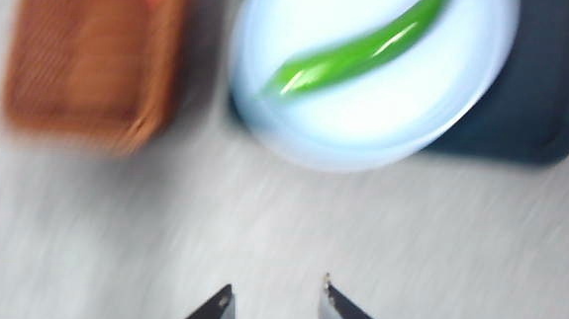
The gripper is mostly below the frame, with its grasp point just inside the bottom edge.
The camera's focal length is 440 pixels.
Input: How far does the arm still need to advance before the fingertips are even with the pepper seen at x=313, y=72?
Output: About 10.9 inches.
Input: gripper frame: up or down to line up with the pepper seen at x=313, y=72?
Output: Up.
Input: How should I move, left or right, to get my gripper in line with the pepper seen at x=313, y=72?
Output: Right.
